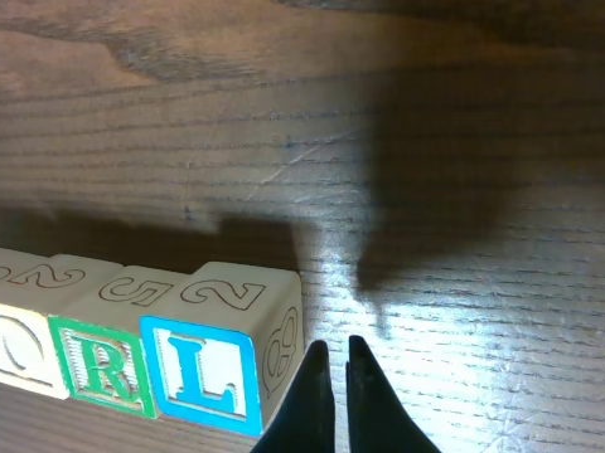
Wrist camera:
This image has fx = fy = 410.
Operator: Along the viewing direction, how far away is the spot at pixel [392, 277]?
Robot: Approximately 10.5cm.
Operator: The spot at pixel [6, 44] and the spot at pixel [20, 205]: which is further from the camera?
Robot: The spot at pixel [20, 205].
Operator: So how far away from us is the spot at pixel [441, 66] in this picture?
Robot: Approximately 8.5cm.
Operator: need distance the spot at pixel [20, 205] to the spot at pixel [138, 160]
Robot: Approximately 5.4cm.
